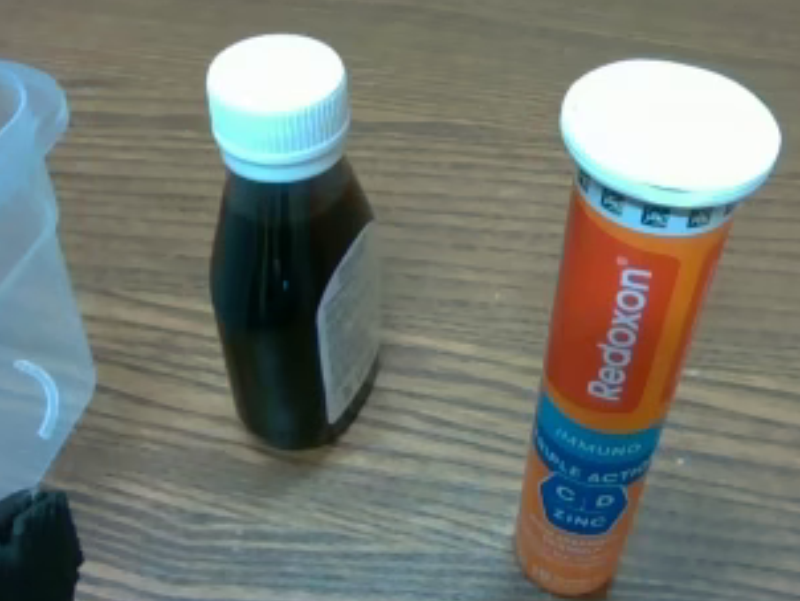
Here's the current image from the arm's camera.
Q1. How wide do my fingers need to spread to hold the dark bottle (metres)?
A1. 0.039 m

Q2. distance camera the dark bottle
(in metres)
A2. 0.200 m

